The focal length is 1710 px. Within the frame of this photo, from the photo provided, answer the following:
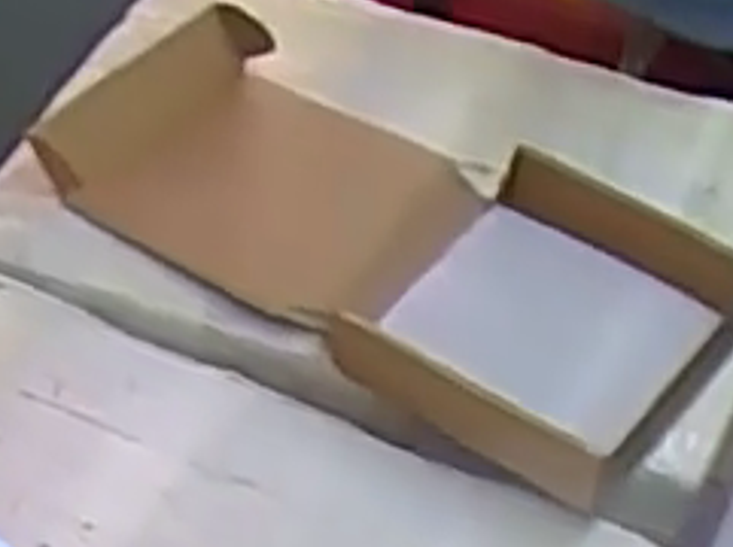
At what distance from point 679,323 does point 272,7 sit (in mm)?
341

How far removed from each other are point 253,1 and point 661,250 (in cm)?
31.8

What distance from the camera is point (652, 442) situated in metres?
0.815

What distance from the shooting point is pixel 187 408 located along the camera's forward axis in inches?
31.88

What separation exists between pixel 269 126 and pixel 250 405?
21.0 centimetres

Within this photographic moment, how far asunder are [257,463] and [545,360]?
16.3 cm

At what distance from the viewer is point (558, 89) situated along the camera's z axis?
1.026 meters

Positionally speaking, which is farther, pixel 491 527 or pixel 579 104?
pixel 579 104

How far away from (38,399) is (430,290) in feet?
0.710

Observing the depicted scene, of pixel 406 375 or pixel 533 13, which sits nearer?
pixel 406 375

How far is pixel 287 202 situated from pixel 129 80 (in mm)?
123

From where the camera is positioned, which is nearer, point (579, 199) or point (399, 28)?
point (579, 199)

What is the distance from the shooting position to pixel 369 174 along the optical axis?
94.2 cm

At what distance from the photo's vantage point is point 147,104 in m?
0.975

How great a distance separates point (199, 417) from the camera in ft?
2.637

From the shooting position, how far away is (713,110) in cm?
101.0

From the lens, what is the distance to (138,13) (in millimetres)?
1053

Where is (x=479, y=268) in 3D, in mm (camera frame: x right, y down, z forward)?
(59, -2, 896)

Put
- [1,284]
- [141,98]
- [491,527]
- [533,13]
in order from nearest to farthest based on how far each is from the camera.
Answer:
1. [491,527]
2. [1,284]
3. [141,98]
4. [533,13]

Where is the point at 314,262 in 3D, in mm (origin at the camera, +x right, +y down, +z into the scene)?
(-27, -6, 894)

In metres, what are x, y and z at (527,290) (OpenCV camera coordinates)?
(0.083, 0.009, 0.883)

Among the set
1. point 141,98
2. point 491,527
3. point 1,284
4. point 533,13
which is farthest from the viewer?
point 533,13

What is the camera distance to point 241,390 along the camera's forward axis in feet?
2.702
